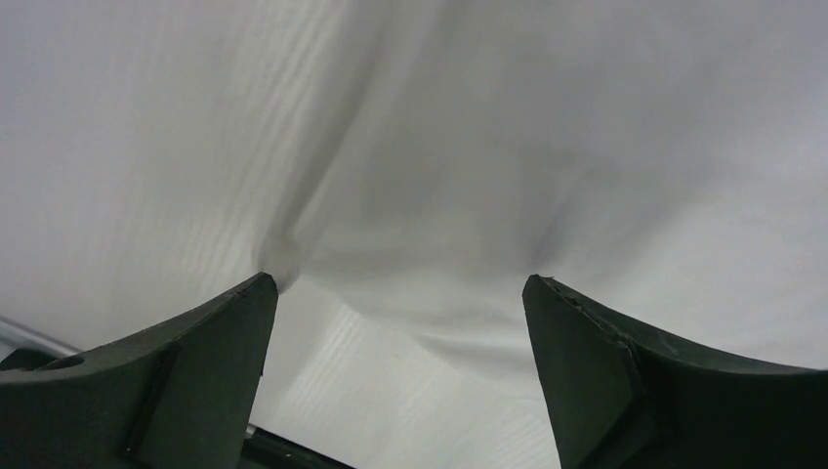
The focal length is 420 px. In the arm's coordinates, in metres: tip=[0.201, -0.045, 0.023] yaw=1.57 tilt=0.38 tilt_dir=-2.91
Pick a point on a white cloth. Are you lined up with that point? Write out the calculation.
White cloth: at (421, 150)
Spot straight below the gripper: (409, 262)
Error right in the image ≈ 0.004 m
Error up in the image ≈ 0.045 m
Image right, in the arm's axes = (cos(yaw), sin(yaw)) = (cos(1.57), sin(1.57)) = (0.001, 1.000)
Image up, in the arm's axes = (-sin(yaw), cos(yaw)) = (-1.000, 0.001)
Move = error right * image right + error up * image up = 0.004 * (0.001, 1.000) + 0.045 * (-1.000, 0.001) = (-0.045, 0.004) m
Target = tip + move = (0.201, -0.045) + (-0.045, 0.004) = (0.156, -0.041) m
Distance to move = sqrt((-0.045)^2 + 0.004^2) = 0.045 m
Lined up (within 0.02 m)? 0.045 >= 0.02, so no
